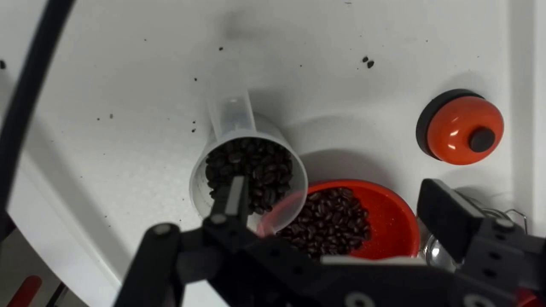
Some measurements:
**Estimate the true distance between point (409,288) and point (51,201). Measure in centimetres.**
29.8 centimetres.

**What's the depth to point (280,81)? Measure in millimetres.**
277 millimetres.

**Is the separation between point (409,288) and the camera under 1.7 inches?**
No.

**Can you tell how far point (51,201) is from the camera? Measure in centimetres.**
27.5 centimetres.

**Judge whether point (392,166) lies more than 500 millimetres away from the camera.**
No.

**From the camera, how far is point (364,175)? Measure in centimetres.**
32.3 centimetres.

